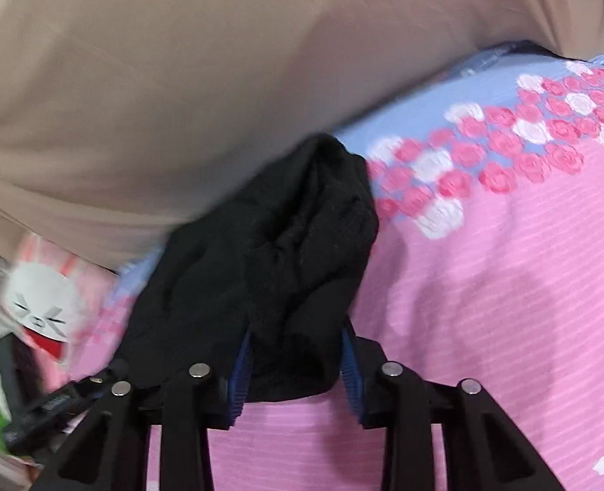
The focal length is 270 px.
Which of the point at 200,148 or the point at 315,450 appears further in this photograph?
the point at 200,148

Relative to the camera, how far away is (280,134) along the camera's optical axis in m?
0.306

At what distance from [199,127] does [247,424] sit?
29.5 cm

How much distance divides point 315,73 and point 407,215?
6.69 inches

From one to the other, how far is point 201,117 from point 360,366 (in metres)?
0.284

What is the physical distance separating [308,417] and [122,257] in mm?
678

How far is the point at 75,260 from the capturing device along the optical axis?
1.888 ft

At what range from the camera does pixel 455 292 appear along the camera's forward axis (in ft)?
0.450

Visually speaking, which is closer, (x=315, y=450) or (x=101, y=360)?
(x=315, y=450)

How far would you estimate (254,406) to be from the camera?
0.547ft

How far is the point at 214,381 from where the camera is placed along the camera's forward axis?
0.236 feet

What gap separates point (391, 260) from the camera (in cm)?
17.8

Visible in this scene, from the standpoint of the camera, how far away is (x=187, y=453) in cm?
4.3

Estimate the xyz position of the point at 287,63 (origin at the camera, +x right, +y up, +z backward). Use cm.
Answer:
(-1.3, 17.6, -21.8)

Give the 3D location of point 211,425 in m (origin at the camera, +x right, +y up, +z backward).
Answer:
(-0.026, -0.052, -0.062)

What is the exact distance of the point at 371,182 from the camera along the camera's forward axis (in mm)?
239

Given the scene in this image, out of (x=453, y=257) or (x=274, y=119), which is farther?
(x=274, y=119)
